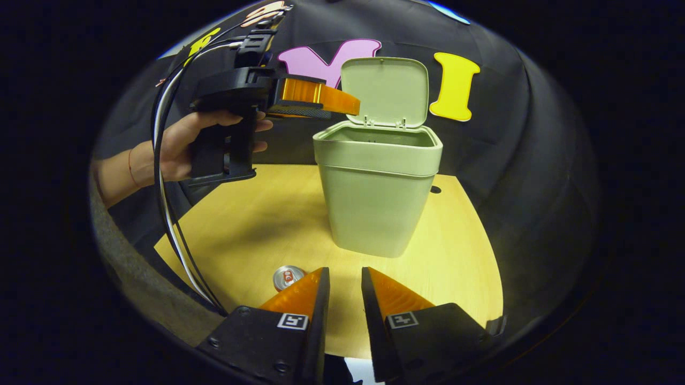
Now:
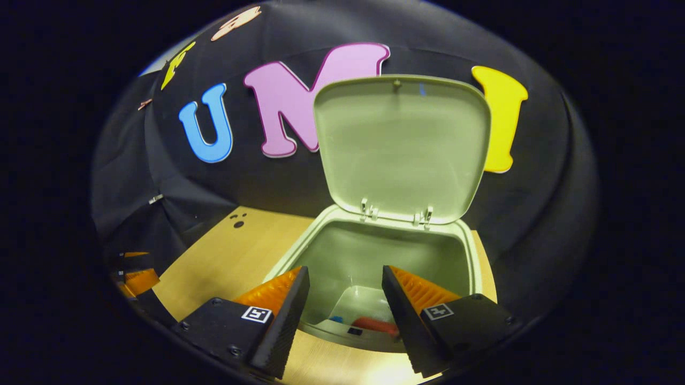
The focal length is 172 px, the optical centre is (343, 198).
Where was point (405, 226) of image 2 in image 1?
[391, 128]
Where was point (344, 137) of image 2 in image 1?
[356, 84]
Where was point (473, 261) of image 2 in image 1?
[431, 134]
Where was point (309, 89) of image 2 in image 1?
[328, 64]
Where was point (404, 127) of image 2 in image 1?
[386, 79]
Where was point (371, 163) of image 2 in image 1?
[370, 96]
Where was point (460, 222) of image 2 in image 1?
[424, 126]
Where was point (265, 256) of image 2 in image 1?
[277, 192]
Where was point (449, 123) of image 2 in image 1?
[407, 77]
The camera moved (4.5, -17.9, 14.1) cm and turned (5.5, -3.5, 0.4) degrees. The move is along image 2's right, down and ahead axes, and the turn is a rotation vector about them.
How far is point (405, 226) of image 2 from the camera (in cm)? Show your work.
Same point in image 1: (391, 128)
Lens distortion: too large to triangulate
Depth: about 21.2 cm
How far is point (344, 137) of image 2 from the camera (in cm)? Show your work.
Same point in image 1: (356, 84)
Lens distortion: too large to triangulate
Depth: about 18.4 cm
